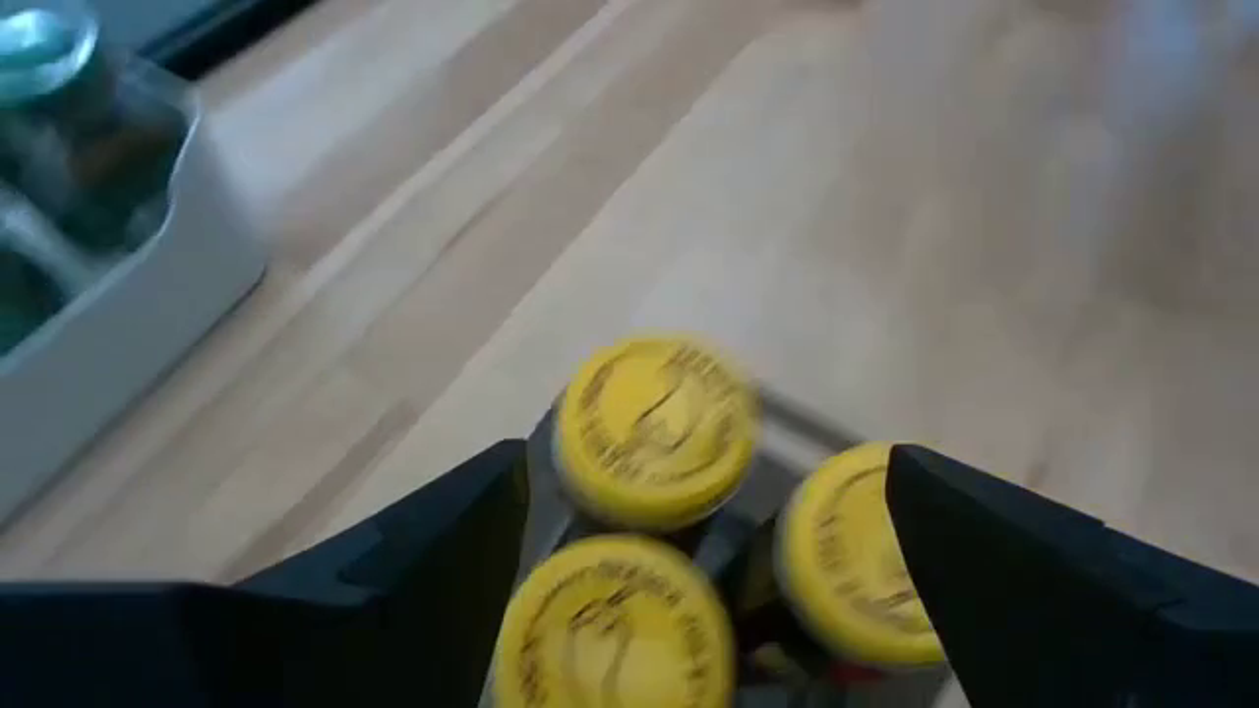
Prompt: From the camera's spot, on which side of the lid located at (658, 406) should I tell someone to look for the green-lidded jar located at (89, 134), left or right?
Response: left

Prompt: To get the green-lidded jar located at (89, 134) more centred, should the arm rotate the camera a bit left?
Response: yes

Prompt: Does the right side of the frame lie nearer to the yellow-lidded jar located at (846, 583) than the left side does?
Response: yes

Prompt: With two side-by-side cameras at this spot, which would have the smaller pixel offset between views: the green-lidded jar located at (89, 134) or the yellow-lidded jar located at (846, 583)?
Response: the green-lidded jar

